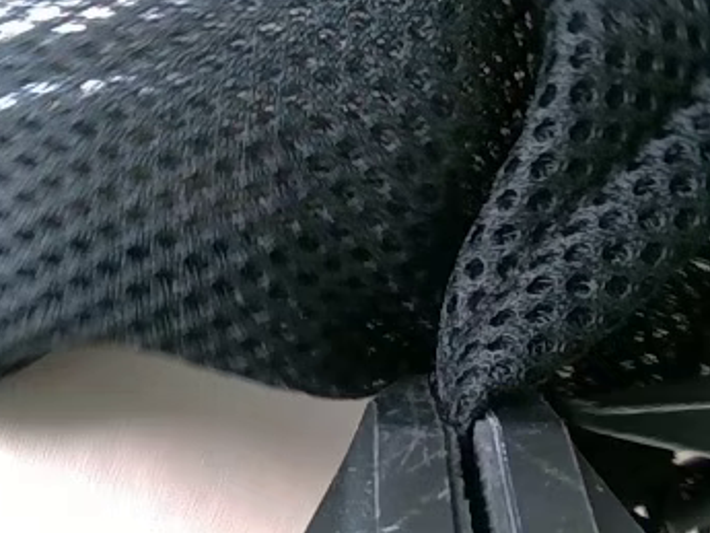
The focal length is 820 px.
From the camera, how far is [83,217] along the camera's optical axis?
3.61 inches

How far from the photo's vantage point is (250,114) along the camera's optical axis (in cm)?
8.8

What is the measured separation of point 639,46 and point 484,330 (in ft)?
0.113

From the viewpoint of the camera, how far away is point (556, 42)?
88 mm

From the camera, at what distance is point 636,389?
96 mm

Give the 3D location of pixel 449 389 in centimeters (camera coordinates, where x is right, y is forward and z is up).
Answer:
(1.0, 8.2, -1.3)

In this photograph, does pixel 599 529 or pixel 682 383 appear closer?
pixel 599 529

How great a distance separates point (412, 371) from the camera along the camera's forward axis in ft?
0.314

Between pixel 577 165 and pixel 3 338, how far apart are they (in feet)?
0.231

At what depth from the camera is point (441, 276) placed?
0.091 meters

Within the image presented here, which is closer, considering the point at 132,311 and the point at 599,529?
the point at 599,529

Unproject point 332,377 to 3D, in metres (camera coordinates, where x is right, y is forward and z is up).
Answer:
(-0.003, 0.097, -0.013)

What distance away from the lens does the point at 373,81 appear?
86 millimetres

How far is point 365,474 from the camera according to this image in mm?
70

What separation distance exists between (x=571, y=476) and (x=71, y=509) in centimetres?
8.0

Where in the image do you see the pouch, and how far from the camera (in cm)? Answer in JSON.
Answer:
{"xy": [221, 128], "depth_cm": 8.8}
